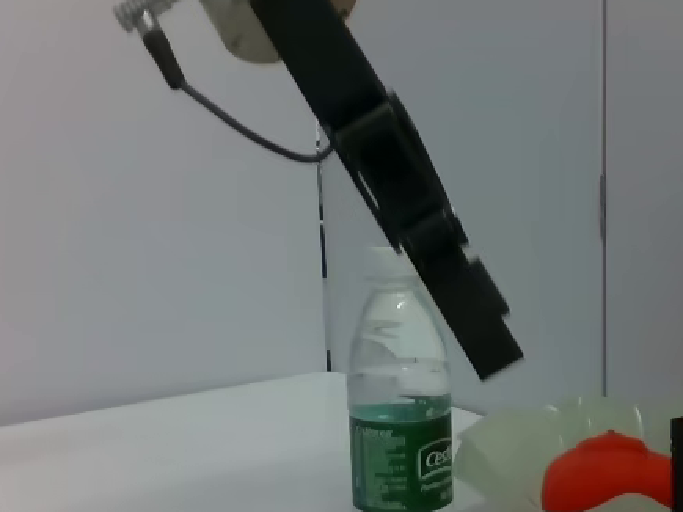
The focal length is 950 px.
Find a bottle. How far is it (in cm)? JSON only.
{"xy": [398, 379], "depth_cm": 52.4}
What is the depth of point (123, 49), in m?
0.89
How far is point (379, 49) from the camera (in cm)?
91.0
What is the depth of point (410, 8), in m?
0.86
